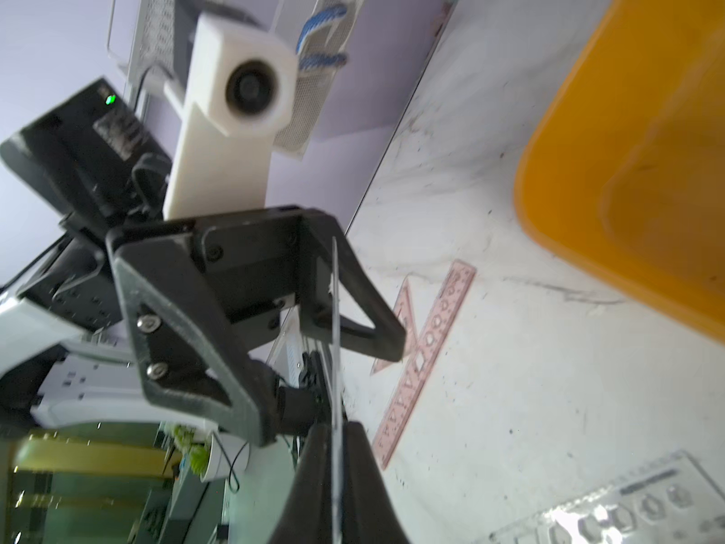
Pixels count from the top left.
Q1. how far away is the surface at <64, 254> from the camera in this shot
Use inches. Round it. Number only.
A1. 8

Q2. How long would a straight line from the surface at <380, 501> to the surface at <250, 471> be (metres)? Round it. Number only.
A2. 0.73

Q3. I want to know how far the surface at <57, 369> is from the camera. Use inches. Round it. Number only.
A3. 13

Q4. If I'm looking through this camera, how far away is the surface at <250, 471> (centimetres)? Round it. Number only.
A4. 65

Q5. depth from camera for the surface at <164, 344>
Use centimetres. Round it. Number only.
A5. 13

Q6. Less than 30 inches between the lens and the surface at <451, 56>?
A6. yes

